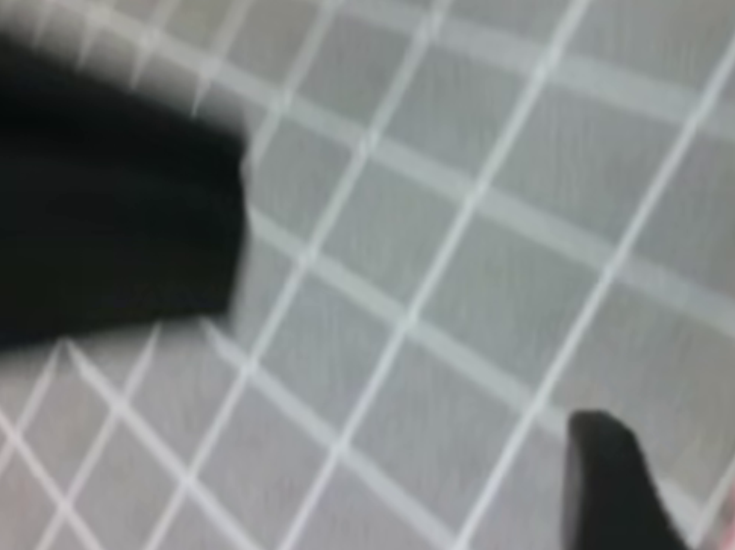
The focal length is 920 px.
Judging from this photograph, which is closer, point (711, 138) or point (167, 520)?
point (711, 138)

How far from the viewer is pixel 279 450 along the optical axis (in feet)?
0.849

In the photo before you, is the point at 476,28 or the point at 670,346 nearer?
the point at 670,346

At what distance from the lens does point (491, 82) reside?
10.10 inches

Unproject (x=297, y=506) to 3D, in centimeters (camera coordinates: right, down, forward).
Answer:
(-1.9, 6.3, 24.9)

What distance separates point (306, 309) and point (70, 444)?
10.6 cm

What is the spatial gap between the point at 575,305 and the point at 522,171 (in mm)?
42

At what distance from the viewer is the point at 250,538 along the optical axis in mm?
255

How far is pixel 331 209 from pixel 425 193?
3.4cm

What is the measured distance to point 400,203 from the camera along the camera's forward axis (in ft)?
0.860

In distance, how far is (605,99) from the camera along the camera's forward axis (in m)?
0.232

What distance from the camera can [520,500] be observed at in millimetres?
210

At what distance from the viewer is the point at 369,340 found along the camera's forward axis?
25.3 cm

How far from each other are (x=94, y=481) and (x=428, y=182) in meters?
0.147

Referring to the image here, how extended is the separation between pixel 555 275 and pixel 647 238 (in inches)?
0.93

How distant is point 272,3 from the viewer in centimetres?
32.9

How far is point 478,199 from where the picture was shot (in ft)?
0.808

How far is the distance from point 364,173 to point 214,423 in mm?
88

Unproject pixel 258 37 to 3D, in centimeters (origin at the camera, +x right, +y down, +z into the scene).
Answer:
(-3.8, -8.4, 32.8)

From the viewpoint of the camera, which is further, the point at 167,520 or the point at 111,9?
the point at 111,9

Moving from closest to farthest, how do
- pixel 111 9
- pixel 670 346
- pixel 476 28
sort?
pixel 670 346 → pixel 476 28 → pixel 111 9

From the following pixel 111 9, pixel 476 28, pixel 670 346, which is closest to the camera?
pixel 670 346

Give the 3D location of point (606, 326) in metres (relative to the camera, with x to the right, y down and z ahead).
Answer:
(0.055, 0.012, 0.212)
